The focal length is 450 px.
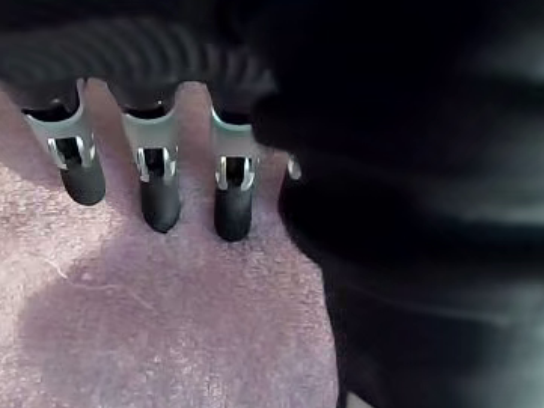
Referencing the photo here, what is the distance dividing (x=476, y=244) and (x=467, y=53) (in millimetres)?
22

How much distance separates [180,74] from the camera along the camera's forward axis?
9.1 centimetres

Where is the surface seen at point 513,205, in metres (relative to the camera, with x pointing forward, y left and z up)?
(0.058, -0.028, -0.001)

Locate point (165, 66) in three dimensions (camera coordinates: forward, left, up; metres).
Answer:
(0.089, 0.020, 0.025)

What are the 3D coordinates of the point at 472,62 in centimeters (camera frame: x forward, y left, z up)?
(5.4, -2.0, 1.4)

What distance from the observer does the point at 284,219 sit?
79 mm

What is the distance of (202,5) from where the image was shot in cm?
7.4

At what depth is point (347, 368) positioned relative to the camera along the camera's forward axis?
0.241 ft

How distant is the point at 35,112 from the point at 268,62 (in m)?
0.092

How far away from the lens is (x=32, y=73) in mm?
99

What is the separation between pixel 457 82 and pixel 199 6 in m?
0.040

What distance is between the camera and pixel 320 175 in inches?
2.60

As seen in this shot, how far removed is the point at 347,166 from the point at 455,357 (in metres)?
0.028

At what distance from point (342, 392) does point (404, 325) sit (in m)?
0.026

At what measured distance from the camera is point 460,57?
54 mm

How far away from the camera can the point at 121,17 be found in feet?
0.259

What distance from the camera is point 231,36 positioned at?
0.073 metres
